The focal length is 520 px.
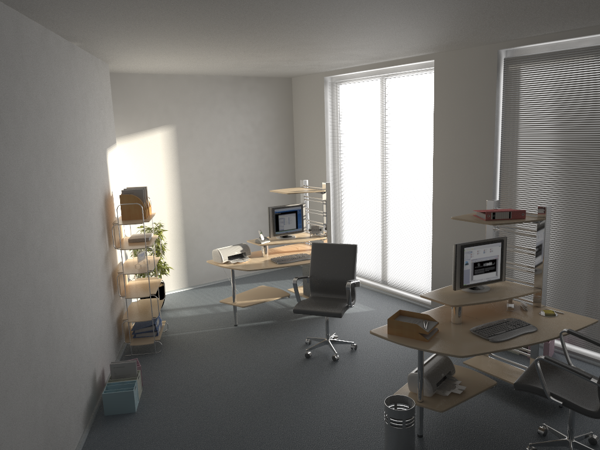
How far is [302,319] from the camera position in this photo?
6157mm

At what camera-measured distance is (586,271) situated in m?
4.81

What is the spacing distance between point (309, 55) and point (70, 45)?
7.97ft

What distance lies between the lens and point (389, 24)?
3988 mm

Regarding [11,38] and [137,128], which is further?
[137,128]

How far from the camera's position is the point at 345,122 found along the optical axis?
7253 millimetres

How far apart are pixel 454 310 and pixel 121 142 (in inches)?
187

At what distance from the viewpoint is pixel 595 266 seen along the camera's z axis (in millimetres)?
4745

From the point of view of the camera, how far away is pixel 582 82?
4619mm

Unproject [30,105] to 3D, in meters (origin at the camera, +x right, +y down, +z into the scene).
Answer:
(-1.69, -0.75, 3.26)

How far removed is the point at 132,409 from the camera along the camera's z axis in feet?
13.9

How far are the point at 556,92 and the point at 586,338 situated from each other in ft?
7.89

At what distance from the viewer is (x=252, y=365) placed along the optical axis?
5.02 m

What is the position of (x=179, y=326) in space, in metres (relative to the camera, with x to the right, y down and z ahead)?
(-1.41, 1.19, 6.07)

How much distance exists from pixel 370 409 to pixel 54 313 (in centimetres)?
248

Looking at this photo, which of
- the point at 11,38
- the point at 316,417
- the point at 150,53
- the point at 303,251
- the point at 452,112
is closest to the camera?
the point at 11,38

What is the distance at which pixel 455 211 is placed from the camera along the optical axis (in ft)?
19.2

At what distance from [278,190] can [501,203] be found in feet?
8.61

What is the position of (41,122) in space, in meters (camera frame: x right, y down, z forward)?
(-1.71, -0.68, 3.44)

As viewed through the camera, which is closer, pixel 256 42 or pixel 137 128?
pixel 256 42

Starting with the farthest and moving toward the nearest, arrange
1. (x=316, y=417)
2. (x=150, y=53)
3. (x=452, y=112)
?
(x=452, y=112) → (x=150, y=53) → (x=316, y=417)

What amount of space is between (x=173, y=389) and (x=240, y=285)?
3060 millimetres

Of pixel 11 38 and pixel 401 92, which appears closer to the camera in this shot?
pixel 11 38
